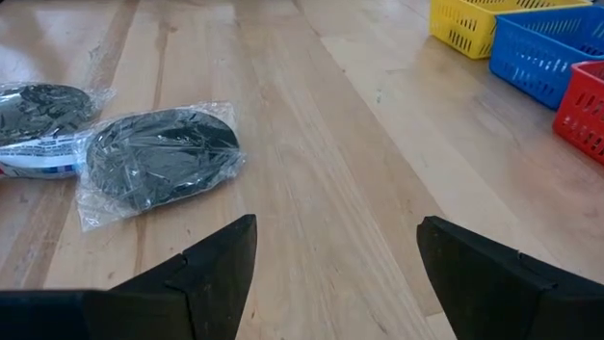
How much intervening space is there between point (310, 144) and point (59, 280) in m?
0.18

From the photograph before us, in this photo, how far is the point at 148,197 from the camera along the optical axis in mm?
186

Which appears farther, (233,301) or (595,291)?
(233,301)

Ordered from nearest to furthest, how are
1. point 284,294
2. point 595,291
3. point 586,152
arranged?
point 595,291 < point 284,294 < point 586,152

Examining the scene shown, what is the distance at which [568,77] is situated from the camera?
270 mm

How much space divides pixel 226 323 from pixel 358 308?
0.319 feet

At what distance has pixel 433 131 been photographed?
0.877ft

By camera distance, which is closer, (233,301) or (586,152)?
(233,301)

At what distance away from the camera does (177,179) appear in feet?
0.64

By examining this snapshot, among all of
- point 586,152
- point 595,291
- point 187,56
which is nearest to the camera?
point 595,291

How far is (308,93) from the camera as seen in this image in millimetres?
303

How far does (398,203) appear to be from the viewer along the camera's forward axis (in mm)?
208

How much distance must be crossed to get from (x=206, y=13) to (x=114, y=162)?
33.5 centimetres

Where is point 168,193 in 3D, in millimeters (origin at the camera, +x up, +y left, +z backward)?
(-14, 81, -191)

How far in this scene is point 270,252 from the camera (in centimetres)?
17.9

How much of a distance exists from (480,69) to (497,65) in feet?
0.06

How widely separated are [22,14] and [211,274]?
0.54m

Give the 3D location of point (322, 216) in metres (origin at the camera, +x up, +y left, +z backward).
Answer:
(-0.029, -0.013, -0.199)

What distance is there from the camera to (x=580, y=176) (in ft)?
0.76

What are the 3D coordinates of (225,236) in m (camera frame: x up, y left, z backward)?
(-0.018, 0.021, -0.087)

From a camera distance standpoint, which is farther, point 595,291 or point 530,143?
point 530,143

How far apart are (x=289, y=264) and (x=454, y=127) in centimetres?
19.2

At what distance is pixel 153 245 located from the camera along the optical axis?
0.592 ft
